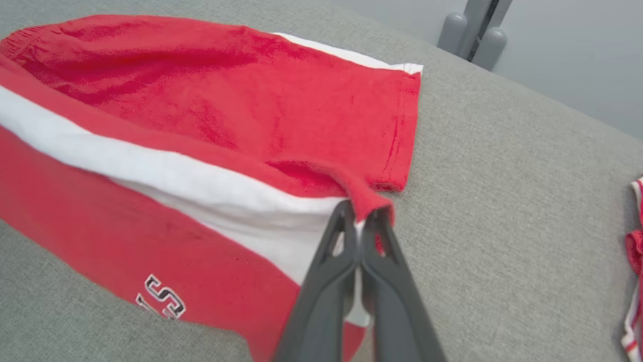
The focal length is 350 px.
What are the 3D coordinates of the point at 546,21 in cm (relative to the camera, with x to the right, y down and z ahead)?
(34.4, -24.7, 50.6)

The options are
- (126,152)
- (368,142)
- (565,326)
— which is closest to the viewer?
(126,152)

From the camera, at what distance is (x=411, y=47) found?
358mm

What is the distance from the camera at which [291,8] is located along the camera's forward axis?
38.7 centimetres

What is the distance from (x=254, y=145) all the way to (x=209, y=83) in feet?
0.256

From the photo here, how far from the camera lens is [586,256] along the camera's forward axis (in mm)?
228

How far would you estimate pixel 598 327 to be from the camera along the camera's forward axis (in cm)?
20.3

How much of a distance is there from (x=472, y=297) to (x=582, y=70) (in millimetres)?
512

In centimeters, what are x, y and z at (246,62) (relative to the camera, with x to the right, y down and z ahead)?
(-6.4, -10.4, 31.8)

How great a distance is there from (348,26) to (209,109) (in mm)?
180

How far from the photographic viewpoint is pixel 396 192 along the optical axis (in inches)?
9.87

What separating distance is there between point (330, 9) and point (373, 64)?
0.116 meters

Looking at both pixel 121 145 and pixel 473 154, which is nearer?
pixel 121 145

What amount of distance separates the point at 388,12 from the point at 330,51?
39.6 centimetres

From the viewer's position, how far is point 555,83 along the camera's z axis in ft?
1.840

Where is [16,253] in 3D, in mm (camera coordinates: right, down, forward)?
(-197, 47, 243)

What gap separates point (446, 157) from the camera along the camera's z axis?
27.2cm

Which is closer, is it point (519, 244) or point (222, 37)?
point (519, 244)

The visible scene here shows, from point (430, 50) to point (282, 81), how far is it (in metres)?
0.161

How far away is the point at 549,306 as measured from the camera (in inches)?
8.28

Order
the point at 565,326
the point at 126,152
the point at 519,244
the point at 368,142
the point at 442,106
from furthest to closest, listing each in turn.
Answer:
the point at 442,106, the point at 368,142, the point at 519,244, the point at 565,326, the point at 126,152

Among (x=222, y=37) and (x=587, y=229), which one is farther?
(x=222, y=37)

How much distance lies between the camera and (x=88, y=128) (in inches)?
5.61
